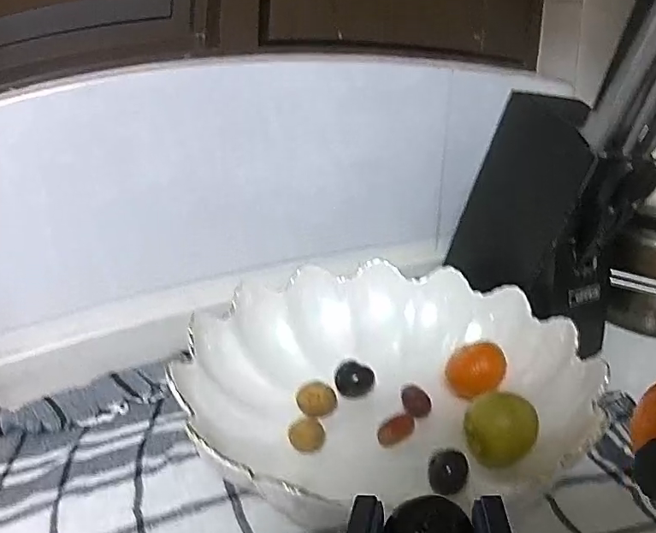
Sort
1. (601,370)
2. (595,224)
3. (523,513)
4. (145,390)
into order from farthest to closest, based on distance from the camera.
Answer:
(145,390)
(595,224)
(601,370)
(523,513)

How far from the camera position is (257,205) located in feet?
1.535

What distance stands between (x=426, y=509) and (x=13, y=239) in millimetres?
396

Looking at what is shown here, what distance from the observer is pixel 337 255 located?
522 millimetres

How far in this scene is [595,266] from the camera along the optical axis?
417 millimetres

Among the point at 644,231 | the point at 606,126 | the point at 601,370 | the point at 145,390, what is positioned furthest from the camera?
the point at 644,231

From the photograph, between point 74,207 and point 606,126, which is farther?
point 74,207

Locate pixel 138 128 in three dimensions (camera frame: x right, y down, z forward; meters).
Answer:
(-0.153, -0.115, 0.397)

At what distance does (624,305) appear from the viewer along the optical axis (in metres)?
0.493

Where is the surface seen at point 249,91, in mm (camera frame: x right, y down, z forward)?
(-70, -149, 426)

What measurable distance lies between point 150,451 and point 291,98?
0.304 metres

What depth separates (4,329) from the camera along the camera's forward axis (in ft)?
1.290

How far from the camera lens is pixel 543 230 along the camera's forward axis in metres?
0.395

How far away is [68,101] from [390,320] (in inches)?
12.84

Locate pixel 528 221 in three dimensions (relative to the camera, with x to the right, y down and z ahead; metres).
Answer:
(0.161, -0.041, 0.409)

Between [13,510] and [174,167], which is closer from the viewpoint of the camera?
[13,510]

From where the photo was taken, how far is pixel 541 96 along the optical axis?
0.413 m

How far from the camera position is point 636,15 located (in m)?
0.281

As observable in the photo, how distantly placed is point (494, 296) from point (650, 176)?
0.164 meters

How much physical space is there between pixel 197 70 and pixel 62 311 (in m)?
0.226

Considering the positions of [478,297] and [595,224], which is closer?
[595,224]

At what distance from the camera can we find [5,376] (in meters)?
0.386

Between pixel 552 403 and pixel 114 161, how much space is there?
380 millimetres
